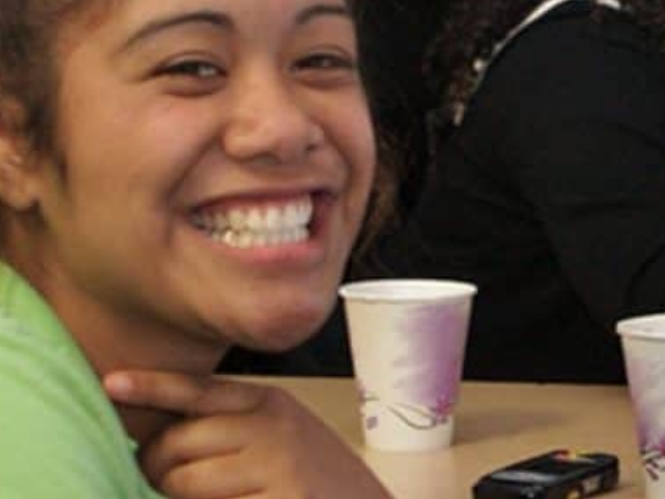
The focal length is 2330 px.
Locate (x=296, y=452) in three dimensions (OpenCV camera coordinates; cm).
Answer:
(-2, 11, 123)

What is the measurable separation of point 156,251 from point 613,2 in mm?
1038

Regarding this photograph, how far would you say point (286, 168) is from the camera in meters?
1.10

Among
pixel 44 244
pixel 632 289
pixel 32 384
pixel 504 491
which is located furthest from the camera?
pixel 632 289

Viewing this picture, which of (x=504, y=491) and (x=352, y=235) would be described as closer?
(x=352, y=235)

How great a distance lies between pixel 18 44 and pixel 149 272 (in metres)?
0.13

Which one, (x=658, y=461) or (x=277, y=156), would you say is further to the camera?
(x=658, y=461)

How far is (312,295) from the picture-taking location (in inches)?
44.3

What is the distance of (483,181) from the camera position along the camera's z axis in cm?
209

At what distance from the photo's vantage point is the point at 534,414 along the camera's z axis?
186 cm

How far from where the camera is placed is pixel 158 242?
109cm

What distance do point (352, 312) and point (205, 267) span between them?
2.03 ft

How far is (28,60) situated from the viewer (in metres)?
1.11

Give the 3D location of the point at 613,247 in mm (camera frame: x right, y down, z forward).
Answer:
(230, -2, 1896)

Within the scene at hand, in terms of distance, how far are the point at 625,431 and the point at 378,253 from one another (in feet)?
1.64

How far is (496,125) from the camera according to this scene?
2.05 m

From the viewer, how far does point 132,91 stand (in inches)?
42.5

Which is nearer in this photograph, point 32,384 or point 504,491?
point 32,384

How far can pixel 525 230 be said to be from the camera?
2066 millimetres

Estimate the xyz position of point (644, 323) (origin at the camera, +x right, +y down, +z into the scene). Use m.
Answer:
(0.22, 0.05, 1.63)

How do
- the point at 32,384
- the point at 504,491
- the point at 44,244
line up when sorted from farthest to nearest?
the point at 504,491, the point at 44,244, the point at 32,384

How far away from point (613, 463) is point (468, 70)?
0.62 m

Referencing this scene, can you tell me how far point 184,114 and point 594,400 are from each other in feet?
2.97
